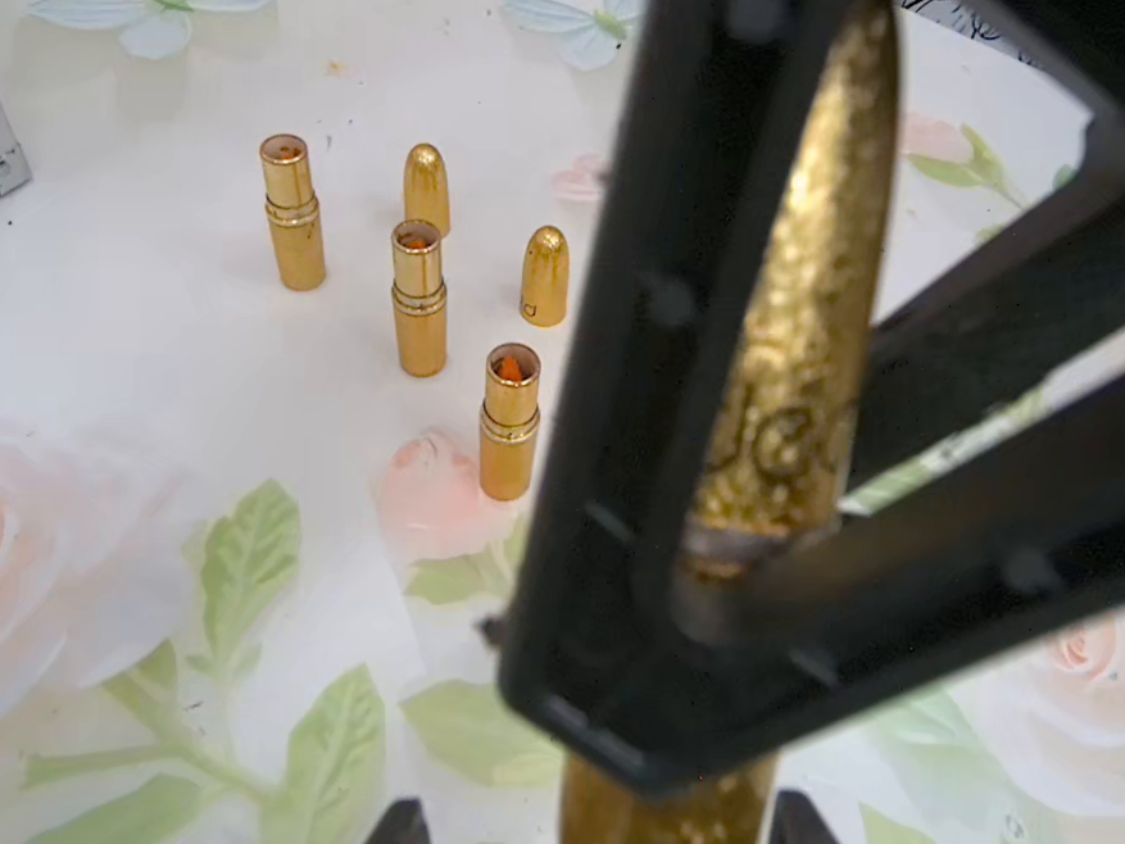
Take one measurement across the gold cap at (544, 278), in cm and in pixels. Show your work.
Real span ≈ 4.0 cm
Opposite edges: (541, 326), (549, 226)
Span in the image = √((549 − 541)² + (326 − 226)²) = 100 px
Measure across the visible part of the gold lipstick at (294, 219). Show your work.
Real span ≈ 6.0 cm
Opposite edges: (277, 134), (308, 289)
Span in the image = √((308 − 277)² + (289 − 134)²) = 158 px
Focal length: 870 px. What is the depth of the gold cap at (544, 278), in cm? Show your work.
Depth = focal length × real span ÷ span in the image = 870 × 4.0 ÷ 100 = 34.8 cm
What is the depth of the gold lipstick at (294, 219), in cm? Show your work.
Depth = focal length × real span ÷ span in the image = 870 × 6.0 ÷ 158 = 33.0 cm
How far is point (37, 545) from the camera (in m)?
0.274
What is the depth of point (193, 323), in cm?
33.7
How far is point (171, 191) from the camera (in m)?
0.382
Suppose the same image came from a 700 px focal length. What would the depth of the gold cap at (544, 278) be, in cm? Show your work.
Depth = focal length × real span ÷ span in the image = 700 × 4.0 ÷ 100 = 28.0 cm
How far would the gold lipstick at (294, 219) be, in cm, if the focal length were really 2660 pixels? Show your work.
Depth = focal length × real span ÷ span in the image = 2660 × 6.0 ÷ 158 = 101.0 cm
